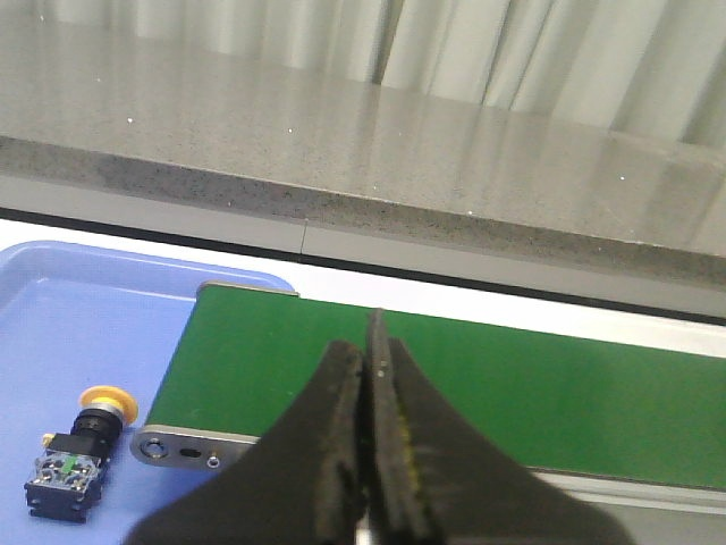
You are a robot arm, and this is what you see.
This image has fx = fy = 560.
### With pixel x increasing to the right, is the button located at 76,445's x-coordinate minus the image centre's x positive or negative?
negative

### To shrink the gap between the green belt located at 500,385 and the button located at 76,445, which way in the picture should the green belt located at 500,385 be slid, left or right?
left

